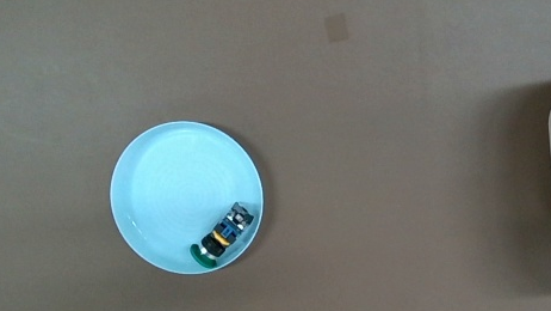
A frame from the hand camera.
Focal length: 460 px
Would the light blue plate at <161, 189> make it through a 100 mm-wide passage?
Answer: no
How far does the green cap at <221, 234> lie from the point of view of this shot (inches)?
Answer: 21.0 in, roughly.
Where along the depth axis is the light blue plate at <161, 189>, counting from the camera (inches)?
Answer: It's 22.3 in away.
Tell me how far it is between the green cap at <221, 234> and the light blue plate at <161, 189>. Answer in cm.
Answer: I get 9.9 cm.
